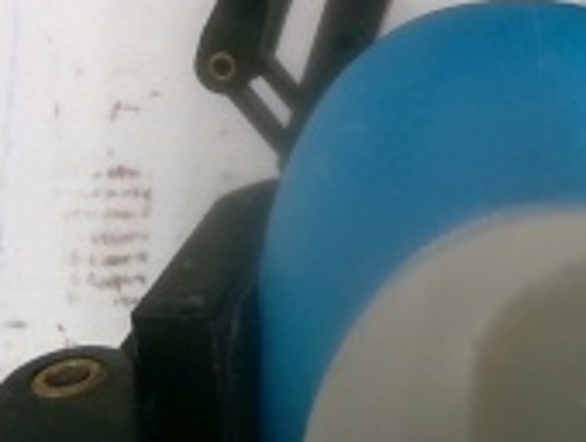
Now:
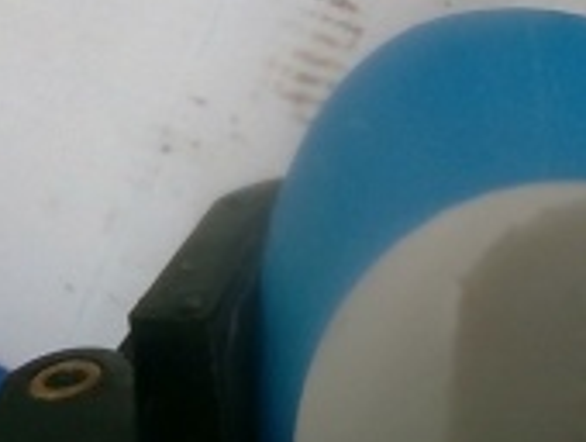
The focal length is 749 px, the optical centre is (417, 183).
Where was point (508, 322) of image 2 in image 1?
moved
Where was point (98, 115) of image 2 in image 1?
out of view
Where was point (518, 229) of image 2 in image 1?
moved
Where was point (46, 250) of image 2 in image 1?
out of view
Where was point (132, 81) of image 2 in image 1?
out of view
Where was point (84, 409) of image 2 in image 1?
on the gripper
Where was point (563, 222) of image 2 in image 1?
moved
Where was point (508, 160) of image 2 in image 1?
moved
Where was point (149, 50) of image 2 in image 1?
out of view
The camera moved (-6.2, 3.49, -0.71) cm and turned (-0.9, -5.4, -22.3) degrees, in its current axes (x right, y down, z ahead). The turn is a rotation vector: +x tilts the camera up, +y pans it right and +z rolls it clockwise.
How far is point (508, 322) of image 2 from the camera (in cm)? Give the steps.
In image 1: it moved, so can't triangulate
Depth: about 5.7 cm
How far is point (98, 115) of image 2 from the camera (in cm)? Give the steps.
In image 1: out of view, so can't triangulate
Depth: about 41.5 cm
